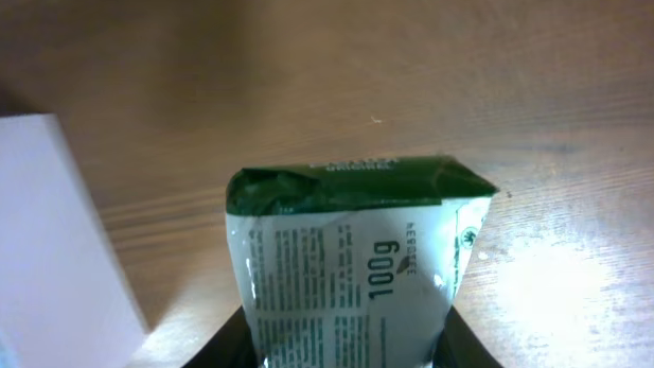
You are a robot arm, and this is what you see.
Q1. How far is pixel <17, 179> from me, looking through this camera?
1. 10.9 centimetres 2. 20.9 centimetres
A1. 2

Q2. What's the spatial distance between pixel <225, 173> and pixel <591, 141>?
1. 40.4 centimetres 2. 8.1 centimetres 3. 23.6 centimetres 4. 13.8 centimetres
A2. 3

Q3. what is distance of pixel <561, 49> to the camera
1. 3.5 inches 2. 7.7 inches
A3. 2

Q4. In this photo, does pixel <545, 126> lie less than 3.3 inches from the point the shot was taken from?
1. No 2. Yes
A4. 1

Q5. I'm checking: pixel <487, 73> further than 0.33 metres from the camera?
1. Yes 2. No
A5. 2

